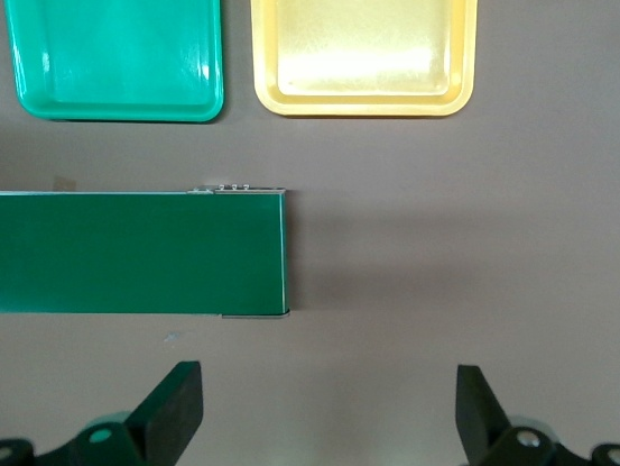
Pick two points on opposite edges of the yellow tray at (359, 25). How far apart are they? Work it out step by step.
Physical size: about 26.5 cm
Edge pixels: (252, 31), (475, 31)
Size in pixels = 475 - 252 = 223 px
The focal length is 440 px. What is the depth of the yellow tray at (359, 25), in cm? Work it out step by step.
Depth = focal length * physical size / size in pixels = 440 * 26.5 / 223 = 52.3 cm
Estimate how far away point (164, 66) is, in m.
0.543
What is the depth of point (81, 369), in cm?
62.5
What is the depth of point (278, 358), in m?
0.621
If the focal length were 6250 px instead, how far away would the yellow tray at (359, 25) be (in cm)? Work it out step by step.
Depth = focal length * physical size / size in pixels = 6250 * 26.5 / 223 = 742.7 cm
